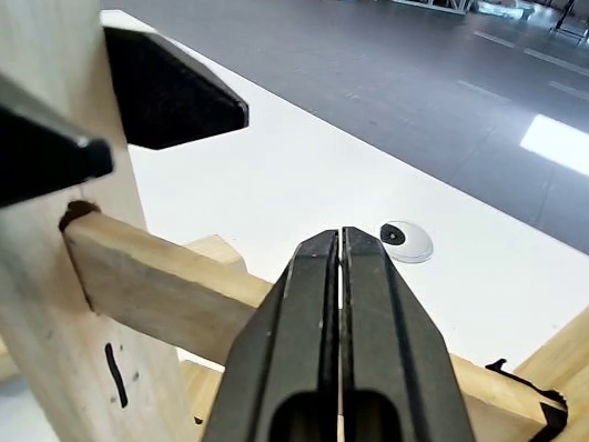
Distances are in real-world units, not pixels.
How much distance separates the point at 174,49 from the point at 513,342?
282mm

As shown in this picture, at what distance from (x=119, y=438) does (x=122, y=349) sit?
32 mm

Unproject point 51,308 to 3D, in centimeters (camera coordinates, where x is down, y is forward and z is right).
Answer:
(2.1, 8.7, -5.7)

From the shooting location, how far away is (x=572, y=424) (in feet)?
0.227

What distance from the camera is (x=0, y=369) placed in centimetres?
18.7

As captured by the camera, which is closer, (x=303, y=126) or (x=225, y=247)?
(x=225, y=247)

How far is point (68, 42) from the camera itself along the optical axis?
0.077 meters

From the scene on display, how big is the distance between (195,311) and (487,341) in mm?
236

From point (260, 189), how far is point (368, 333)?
0.942ft

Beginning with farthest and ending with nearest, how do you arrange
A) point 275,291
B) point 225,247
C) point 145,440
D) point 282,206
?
point 282,206, point 225,247, point 145,440, point 275,291

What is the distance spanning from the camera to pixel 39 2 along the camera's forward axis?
69 mm

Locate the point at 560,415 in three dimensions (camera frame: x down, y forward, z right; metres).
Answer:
(0.046, 0.072, 0.062)

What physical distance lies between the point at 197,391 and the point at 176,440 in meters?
0.036

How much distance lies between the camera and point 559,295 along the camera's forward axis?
0.913ft

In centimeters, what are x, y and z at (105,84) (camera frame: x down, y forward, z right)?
(-3.3, 8.9, -4.6)

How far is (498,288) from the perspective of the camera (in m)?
0.278

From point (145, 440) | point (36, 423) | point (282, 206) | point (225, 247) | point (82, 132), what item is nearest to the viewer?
point (82, 132)

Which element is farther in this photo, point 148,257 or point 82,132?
point 148,257

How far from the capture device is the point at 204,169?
355 mm

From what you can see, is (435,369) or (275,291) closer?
(435,369)

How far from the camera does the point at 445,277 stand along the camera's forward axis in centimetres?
28.1

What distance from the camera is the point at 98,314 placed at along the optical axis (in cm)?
10.0

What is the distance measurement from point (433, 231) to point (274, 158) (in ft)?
0.621
